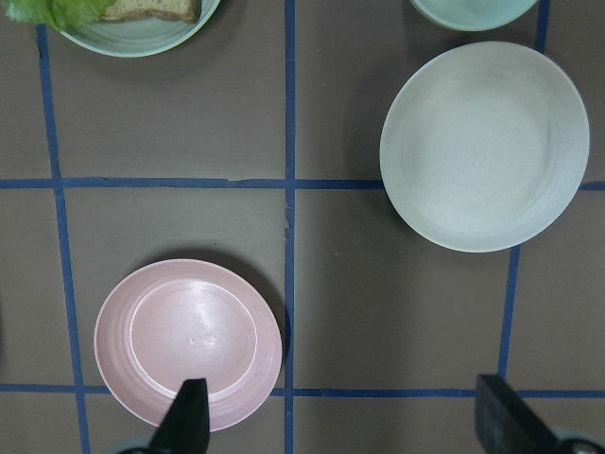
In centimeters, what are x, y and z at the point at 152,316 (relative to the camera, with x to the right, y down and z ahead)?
(-17.2, 10.1, 48.8)

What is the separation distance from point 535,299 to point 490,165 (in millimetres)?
162

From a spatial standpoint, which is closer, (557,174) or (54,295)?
(557,174)

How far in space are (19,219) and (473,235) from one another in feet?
1.568

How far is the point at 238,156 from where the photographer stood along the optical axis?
0.449m

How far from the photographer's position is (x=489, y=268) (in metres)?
0.474

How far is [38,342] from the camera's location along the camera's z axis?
496 mm

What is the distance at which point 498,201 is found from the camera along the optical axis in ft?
1.475

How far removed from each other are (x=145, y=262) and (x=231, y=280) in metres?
0.097

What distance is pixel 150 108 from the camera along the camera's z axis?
1.441 feet

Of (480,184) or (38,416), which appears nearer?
(480,184)

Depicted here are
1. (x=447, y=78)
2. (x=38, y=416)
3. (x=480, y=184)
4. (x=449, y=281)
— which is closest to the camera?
(x=447, y=78)

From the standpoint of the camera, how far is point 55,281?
0.480 metres

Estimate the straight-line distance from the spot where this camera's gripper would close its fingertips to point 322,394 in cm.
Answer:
37.4

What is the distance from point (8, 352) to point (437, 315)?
0.489 metres

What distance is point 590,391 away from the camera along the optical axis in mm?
505

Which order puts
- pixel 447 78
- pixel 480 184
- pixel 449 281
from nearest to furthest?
pixel 447 78
pixel 480 184
pixel 449 281

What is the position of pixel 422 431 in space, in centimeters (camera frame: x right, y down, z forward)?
(13.6, 24.3, 51.6)

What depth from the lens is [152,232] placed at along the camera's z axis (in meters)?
0.467

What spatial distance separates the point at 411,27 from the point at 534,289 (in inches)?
12.05

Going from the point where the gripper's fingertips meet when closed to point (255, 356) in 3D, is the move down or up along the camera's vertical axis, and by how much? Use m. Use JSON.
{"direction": "down", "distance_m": 0.088}

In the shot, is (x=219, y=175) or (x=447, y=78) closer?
(x=447, y=78)

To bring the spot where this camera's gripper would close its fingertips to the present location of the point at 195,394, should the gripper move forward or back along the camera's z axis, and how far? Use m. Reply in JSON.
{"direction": "back", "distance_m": 0.027}

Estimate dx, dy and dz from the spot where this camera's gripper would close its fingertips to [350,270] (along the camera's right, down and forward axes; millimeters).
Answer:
(36, -10, 315)

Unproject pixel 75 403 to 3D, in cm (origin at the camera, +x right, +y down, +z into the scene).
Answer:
(-27.2, 20.8, 51.2)

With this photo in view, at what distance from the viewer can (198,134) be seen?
0.445 metres

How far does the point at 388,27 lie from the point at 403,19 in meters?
0.016
